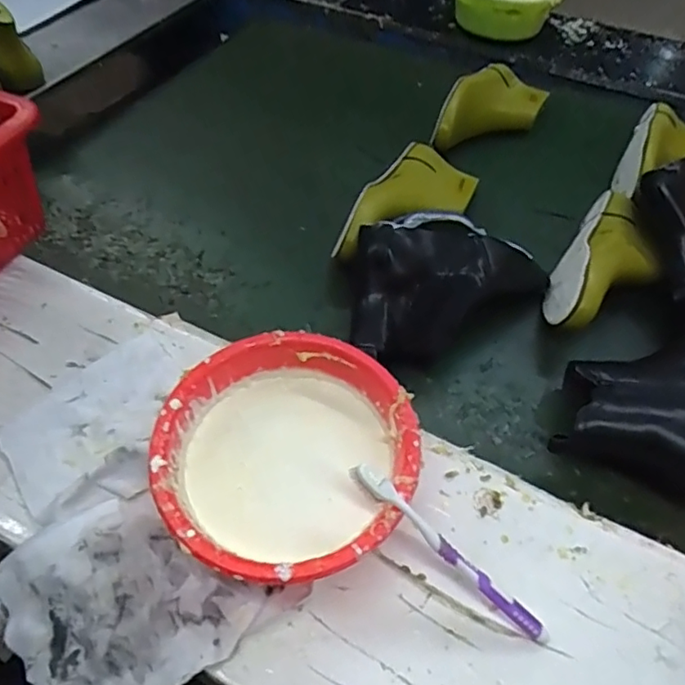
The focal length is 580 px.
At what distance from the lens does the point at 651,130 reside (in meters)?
0.74

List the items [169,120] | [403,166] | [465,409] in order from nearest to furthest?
[465,409]
[403,166]
[169,120]

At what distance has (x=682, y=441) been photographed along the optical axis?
1.543ft

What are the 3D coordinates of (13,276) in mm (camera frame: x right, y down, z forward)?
(-350, -70, 612)

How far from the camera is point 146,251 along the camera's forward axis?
0.70m

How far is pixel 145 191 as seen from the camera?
814 millimetres

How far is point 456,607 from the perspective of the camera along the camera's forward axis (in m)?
0.43

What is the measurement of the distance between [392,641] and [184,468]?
198 millimetres

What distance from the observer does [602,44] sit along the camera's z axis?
3.354 ft

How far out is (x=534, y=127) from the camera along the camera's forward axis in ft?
2.87

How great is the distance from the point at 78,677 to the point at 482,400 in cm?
40.6

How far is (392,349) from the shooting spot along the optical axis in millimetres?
563

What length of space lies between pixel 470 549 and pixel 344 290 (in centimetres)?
28.6

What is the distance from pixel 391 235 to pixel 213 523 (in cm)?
32.3

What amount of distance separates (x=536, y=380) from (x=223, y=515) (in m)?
0.34

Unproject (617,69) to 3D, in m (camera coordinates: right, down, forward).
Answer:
(0.476, -0.474, 0.992)

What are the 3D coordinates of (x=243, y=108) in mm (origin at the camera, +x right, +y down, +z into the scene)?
(-181, -428, 1046)

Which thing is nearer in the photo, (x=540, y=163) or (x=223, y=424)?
(x=223, y=424)

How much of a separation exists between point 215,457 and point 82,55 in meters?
0.78

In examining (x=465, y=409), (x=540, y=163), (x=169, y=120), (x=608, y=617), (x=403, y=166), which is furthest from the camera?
(x=169, y=120)

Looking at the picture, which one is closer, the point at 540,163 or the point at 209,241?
the point at 209,241

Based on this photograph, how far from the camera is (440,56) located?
1029 millimetres

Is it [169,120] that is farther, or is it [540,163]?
[169,120]
